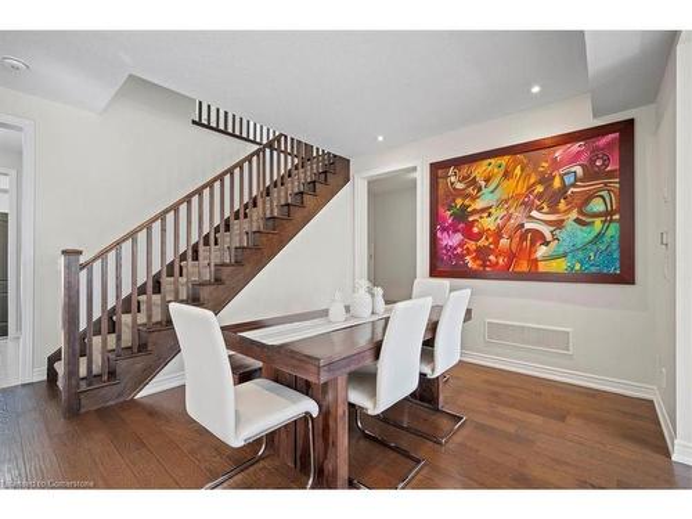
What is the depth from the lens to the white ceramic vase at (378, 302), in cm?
250.2
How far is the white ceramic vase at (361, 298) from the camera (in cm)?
235.7
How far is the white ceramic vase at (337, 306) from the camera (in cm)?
220.1
